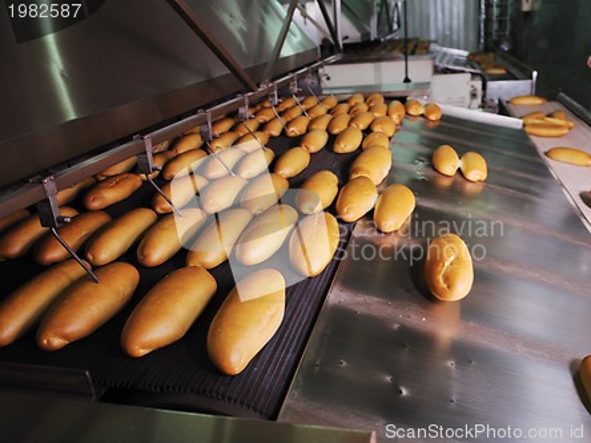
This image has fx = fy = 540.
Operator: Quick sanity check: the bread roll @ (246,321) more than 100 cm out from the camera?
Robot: No.
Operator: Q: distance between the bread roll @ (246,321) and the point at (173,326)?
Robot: Around 10.8 cm.
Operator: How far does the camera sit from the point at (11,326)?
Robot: Around 79.2 cm.
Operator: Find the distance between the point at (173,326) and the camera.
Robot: Around 76.9 cm.
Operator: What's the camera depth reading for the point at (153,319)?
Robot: Around 76.3 cm.
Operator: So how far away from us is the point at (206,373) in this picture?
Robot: Around 74.2 cm.
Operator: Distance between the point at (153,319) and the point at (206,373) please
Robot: Around 10.8 cm.
